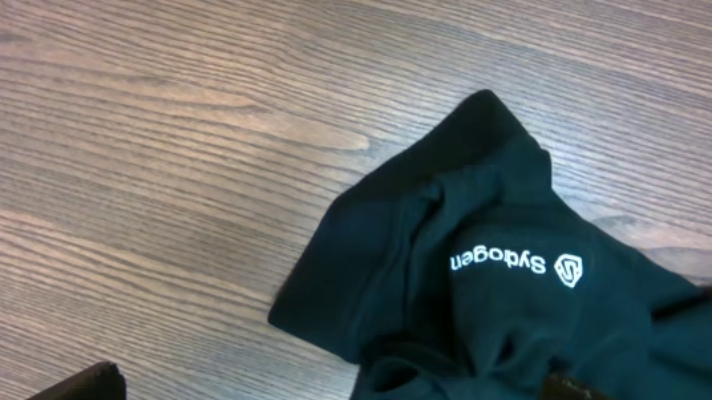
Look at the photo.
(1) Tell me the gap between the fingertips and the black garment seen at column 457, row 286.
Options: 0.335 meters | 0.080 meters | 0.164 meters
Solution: 0.164 meters
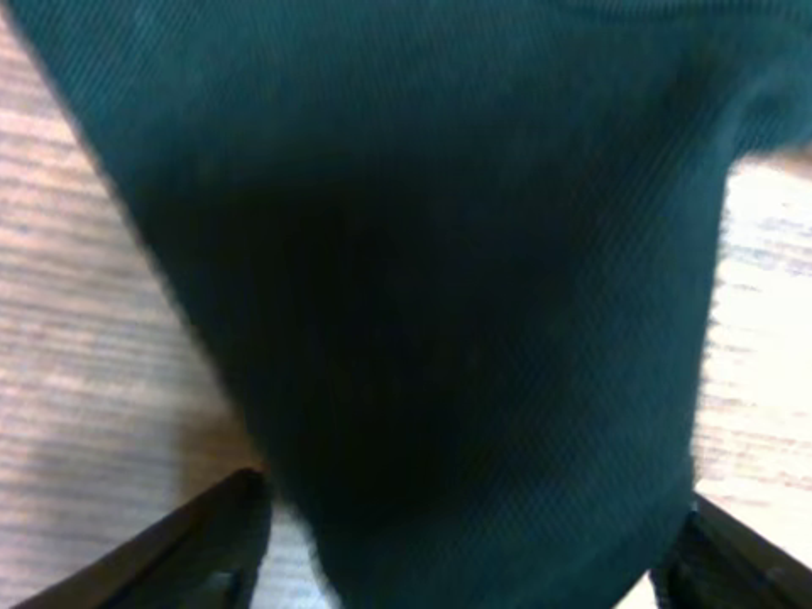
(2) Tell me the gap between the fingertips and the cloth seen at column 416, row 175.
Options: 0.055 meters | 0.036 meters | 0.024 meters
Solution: 0.055 meters
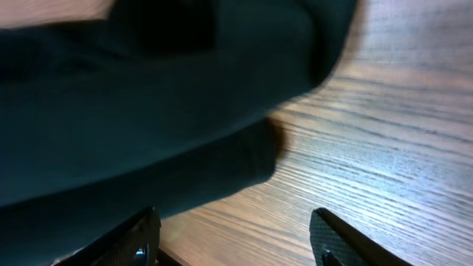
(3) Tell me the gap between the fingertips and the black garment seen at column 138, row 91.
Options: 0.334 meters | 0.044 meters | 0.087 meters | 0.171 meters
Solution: 0.087 meters
